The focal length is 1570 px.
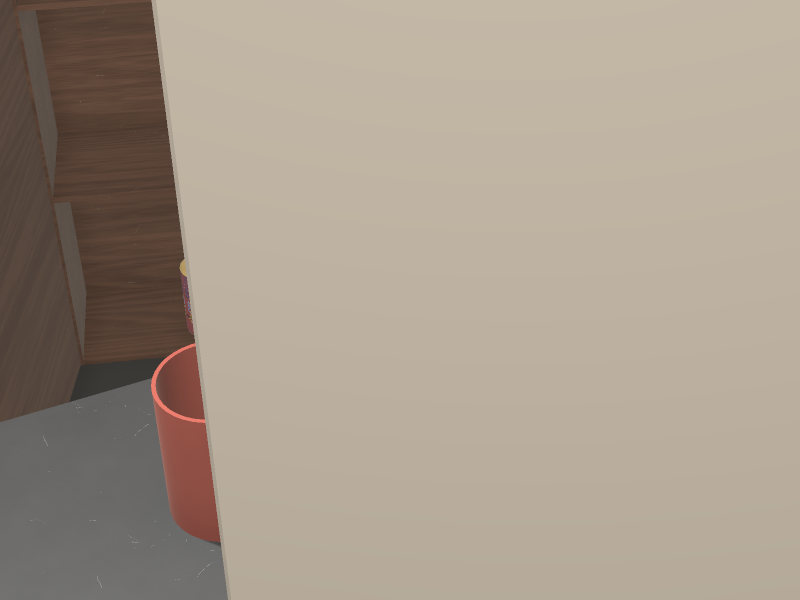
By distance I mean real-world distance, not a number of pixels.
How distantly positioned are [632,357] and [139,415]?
0.709 m

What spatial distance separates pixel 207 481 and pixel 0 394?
97.6 centimetres

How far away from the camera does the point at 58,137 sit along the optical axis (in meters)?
2.297

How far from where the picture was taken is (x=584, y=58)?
0.476 metres

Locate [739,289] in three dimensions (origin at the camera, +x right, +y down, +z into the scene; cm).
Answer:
(11.4, -0.4, 52.8)

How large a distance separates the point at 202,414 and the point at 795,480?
0.614 m

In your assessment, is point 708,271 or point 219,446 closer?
point 708,271

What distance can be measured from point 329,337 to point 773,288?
15.3 cm

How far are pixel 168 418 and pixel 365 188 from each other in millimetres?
555

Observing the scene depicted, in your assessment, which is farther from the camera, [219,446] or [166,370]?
[166,370]

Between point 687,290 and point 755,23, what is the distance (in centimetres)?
10.2

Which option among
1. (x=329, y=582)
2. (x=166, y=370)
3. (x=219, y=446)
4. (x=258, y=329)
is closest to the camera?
(x=258, y=329)

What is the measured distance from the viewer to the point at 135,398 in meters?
1.213

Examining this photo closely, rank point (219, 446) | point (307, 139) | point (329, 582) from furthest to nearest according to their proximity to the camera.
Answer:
point (329, 582) > point (219, 446) > point (307, 139)

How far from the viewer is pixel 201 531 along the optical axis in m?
1.092

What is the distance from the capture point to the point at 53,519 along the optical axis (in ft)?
3.656

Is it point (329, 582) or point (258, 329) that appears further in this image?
point (329, 582)

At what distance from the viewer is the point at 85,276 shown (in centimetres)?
247.3

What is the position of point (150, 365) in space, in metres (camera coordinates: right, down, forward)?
(-0.376, 0.099, 2.365)

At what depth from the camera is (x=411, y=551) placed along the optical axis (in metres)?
0.620

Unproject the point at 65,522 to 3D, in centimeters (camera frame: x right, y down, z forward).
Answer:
(-23.7, 15.8, 111.2)

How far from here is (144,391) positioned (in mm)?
1219

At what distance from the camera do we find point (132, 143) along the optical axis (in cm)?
228.2
